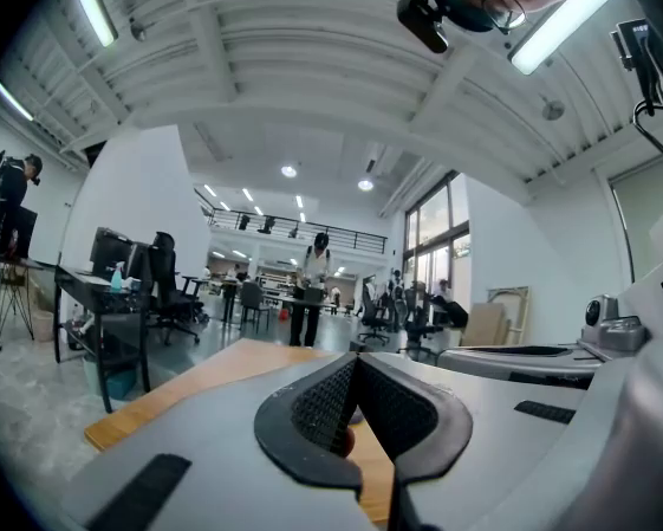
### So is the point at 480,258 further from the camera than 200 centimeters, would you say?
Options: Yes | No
Yes

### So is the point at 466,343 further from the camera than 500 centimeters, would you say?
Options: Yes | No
No

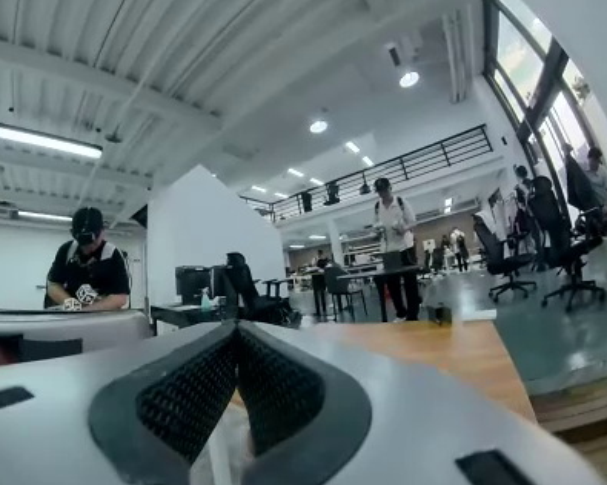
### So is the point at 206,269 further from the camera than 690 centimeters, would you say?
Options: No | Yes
No

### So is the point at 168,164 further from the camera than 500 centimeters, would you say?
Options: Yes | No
No

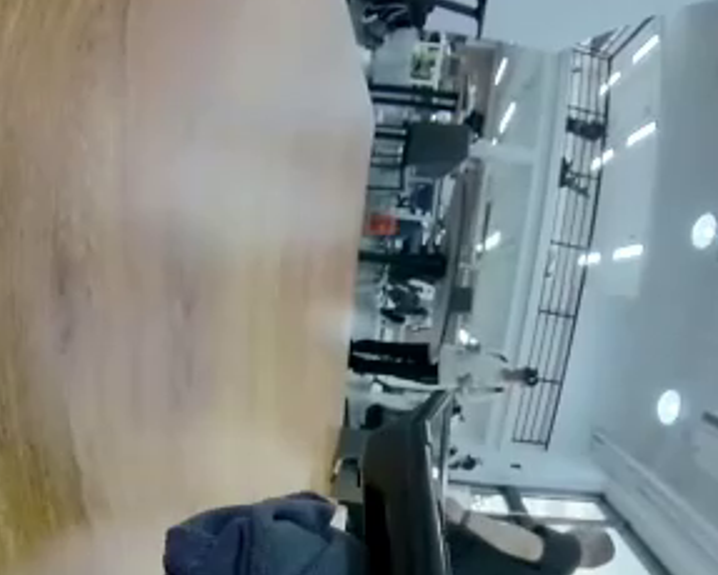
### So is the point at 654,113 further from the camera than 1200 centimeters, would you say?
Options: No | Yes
No

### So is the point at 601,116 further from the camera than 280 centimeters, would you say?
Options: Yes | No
Yes

